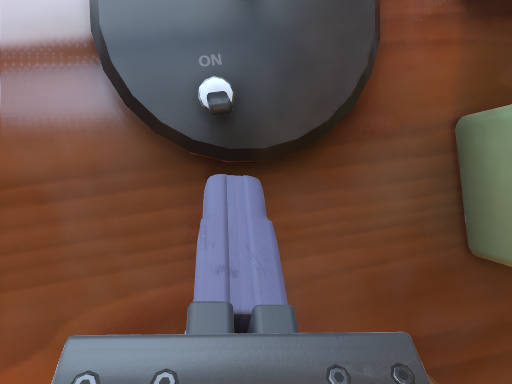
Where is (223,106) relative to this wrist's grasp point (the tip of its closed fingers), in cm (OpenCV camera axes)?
(-0.5, -3.7, 1.7)

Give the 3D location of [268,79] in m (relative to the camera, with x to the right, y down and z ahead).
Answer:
(0.006, -0.057, 0.173)

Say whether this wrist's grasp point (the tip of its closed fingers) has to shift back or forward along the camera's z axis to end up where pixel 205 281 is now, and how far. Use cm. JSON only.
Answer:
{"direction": "back", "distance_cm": 4.3}

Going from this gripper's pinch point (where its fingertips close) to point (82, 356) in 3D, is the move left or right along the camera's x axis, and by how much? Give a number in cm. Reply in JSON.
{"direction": "left", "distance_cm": 2.2}

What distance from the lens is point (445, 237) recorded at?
0.719 ft

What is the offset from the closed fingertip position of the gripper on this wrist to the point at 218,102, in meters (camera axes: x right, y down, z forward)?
(-0.007, -0.038, 0.017)

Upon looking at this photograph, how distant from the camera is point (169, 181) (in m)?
0.196

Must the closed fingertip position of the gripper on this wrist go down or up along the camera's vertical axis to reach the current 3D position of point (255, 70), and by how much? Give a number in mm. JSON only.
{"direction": "up", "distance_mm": 61}

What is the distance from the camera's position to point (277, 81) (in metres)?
0.173

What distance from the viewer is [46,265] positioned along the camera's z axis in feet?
0.625

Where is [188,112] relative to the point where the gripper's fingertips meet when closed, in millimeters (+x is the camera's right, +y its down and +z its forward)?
(-24, -39, 39)

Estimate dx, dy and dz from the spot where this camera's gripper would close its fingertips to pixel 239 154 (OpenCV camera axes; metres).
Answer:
(0.000, -0.019, 0.046)

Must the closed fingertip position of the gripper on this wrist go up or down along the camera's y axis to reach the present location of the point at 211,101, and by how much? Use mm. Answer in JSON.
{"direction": "up", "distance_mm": 39}

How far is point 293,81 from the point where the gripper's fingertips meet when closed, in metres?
0.077

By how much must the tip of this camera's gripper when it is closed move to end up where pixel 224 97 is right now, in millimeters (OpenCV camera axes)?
(-5, -42, 22)

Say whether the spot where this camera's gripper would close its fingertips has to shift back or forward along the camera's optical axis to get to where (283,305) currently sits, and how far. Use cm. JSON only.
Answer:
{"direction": "back", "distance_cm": 4.6}

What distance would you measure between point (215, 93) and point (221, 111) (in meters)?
0.018

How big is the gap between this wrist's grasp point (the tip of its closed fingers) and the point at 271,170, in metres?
0.077
